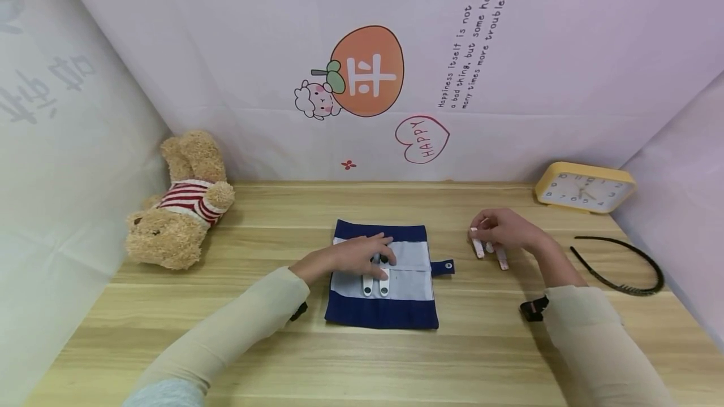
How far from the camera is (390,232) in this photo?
0.553 metres

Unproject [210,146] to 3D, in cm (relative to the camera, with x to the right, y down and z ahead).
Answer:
(-28.9, -12.5, 53.9)

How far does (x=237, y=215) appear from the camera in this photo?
60.1 centimetres

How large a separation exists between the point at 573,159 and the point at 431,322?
486 mm

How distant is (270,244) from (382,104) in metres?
0.375

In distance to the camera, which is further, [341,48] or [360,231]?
[360,231]

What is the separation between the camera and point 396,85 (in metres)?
0.465

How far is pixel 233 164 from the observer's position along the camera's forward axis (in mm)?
640

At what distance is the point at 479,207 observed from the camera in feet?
2.007

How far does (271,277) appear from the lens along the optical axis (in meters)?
0.363

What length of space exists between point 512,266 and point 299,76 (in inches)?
21.18

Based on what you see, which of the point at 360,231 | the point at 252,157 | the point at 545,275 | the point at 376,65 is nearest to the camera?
the point at 545,275

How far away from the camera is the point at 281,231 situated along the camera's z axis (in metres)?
0.575

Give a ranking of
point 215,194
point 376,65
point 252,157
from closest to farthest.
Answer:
point 376,65 → point 215,194 → point 252,157

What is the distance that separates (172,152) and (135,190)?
0.109m

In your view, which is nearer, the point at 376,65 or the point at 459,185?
the point at 376,65

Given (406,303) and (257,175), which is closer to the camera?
(406,303)

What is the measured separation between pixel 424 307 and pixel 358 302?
0.358 feet

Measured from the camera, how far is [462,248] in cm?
53.0

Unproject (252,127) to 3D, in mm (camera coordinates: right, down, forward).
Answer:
(-212, -173, 553)

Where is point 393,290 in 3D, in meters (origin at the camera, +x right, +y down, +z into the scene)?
(0.066, 0.169, 0.467)

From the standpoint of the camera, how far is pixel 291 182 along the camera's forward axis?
26.40 inches

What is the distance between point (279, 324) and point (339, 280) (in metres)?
0.145
